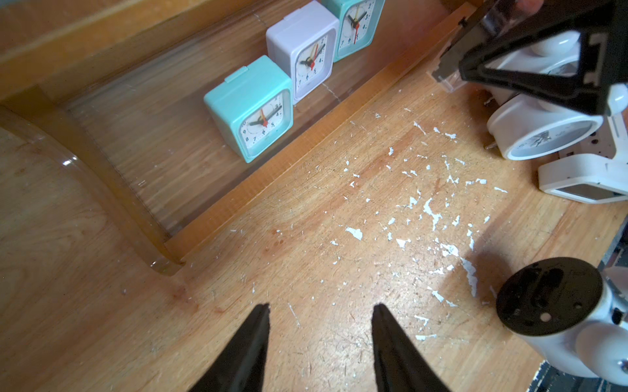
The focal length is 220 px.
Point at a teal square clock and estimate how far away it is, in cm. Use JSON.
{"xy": [249, 102], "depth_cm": 15.7}
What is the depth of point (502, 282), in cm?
24.8
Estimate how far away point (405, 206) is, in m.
0.247
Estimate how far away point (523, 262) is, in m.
0.259
